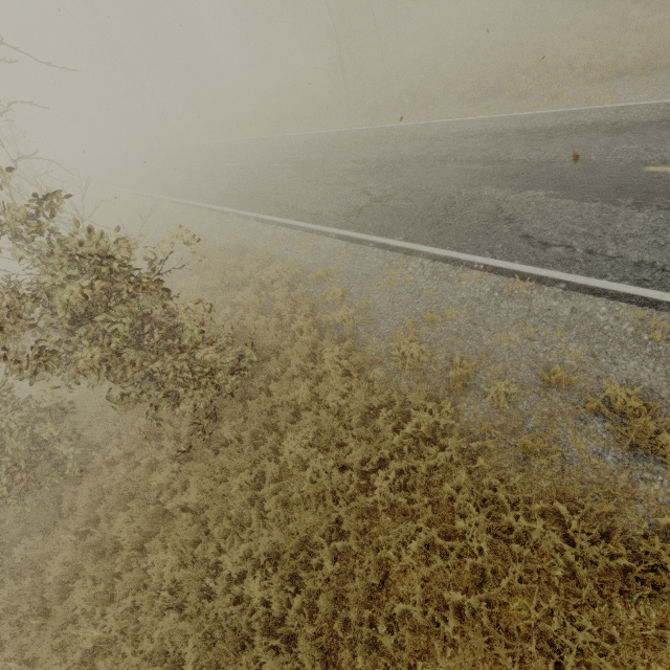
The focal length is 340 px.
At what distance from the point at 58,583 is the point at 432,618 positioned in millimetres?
6961

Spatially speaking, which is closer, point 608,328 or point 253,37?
point 608,328

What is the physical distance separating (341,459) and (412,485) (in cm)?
123

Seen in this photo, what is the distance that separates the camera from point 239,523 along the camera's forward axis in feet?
19.5

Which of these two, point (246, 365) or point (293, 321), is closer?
point (246, 365)

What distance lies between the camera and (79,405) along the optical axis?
385 inches

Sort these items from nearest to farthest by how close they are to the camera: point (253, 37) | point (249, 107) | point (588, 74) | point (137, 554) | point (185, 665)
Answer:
point (185, 665)
point (137, 554)
point (588, 74)
point (249, 107)
point (253, 37)

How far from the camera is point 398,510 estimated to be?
17.4 feet

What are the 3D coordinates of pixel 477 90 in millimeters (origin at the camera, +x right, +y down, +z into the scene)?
(6095, -10427, 14289)

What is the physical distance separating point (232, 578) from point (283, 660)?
1.49 m

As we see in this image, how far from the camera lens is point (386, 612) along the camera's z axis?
452cm

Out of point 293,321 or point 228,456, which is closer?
point 228,456

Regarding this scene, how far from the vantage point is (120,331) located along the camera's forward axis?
4.22 m

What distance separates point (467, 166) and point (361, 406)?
27.7 feet

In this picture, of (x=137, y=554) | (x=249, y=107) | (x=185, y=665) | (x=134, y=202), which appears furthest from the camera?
(x=249, y=107)

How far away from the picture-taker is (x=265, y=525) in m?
5.88

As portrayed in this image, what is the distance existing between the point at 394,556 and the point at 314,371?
3.72 m

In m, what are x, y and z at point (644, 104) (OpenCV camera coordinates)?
(8.59, -6.41, 9.30)

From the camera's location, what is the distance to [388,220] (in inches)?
396

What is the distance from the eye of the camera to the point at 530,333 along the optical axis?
623 centimetres

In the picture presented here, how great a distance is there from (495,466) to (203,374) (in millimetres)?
4921

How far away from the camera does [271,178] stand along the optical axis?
16.0 m
